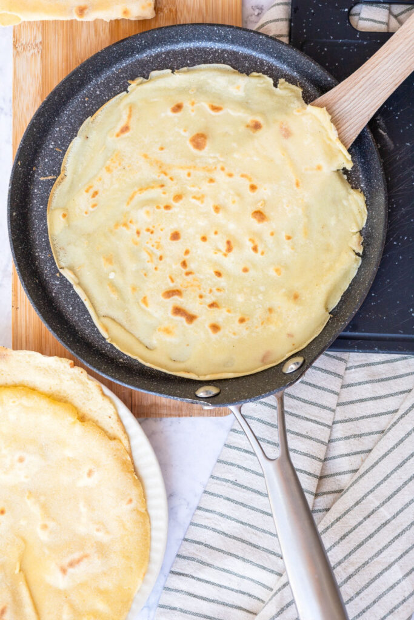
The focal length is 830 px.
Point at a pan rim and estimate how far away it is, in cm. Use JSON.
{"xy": [193, 382], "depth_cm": 57.6}
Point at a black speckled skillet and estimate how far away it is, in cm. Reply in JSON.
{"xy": [65, 129], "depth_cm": 59.8}
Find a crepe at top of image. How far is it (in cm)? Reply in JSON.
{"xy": [207, 221], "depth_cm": 57.2}
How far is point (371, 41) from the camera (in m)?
0.609
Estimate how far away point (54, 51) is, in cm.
62.2
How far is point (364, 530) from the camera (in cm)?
60.5
